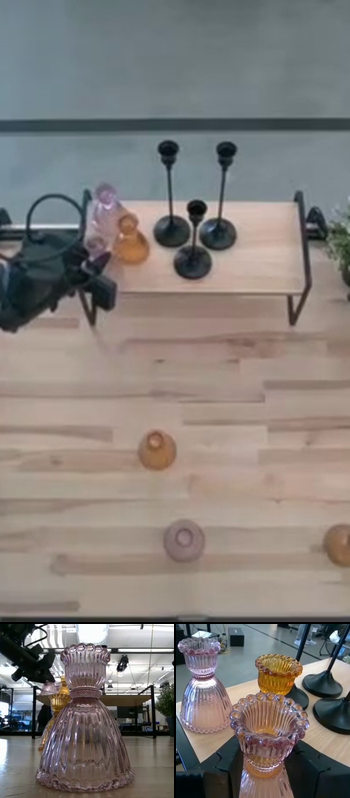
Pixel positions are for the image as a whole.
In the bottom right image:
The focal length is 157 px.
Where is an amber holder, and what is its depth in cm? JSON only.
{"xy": [277, 673], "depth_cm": 12.1}
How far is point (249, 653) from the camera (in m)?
2.896
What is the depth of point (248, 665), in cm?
253.8
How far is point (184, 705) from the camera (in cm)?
17.4
